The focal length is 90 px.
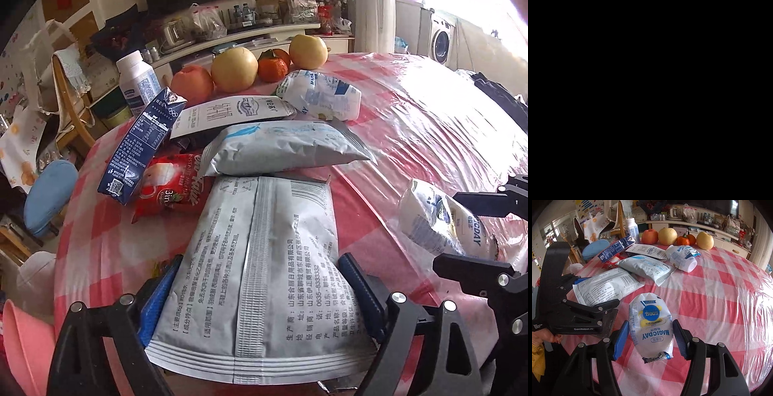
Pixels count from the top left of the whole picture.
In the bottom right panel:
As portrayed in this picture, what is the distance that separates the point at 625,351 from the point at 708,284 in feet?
0.743

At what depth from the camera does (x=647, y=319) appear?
0.382ft

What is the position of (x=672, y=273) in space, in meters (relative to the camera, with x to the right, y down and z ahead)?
(0.052, -0.063, 0.220)

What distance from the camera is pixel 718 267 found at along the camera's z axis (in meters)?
0.230

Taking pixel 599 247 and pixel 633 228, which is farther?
pixel 599 247

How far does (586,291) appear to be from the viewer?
14.2 centimetres

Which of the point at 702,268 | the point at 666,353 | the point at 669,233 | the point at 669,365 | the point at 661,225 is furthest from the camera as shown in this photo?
the point at 661,225

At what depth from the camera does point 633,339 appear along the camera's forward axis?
0.339ft

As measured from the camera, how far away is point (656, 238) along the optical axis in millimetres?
329

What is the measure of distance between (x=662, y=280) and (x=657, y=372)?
18.0 centimetres

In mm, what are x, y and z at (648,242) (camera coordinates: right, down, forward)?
(-13, -237, 341)

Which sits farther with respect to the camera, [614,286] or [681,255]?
[681,255]

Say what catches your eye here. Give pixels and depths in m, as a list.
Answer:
- MAGICDAY milk bag (651,328): 0.107 m

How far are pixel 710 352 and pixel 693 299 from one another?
0.414ft

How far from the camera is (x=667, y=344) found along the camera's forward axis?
9.5 centimetres

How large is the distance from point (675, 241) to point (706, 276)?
0.688 ft

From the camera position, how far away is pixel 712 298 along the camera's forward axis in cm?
16.9

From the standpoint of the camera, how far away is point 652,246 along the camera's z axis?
0.268 metres
